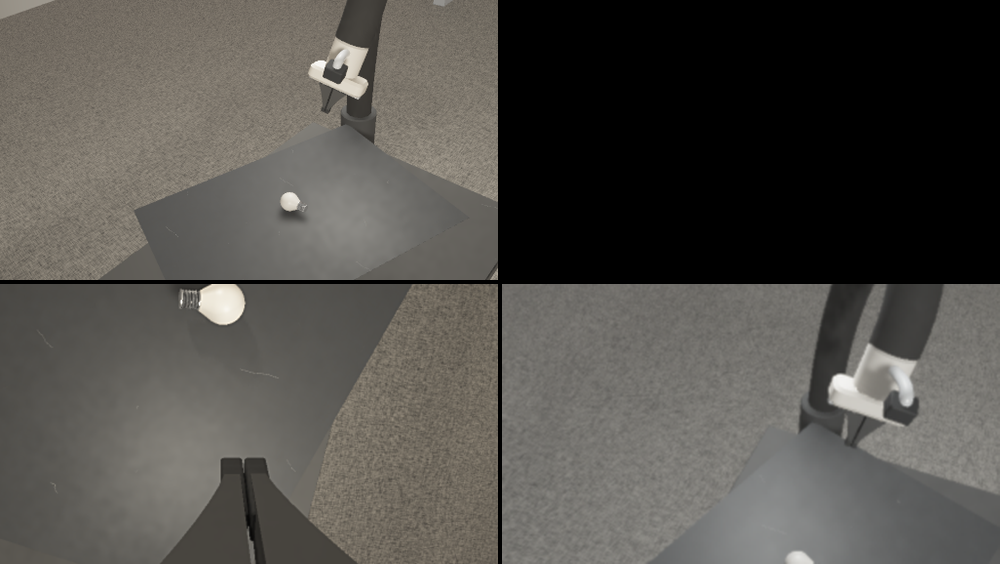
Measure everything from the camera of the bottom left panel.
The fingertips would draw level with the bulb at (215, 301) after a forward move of 19.4cm.
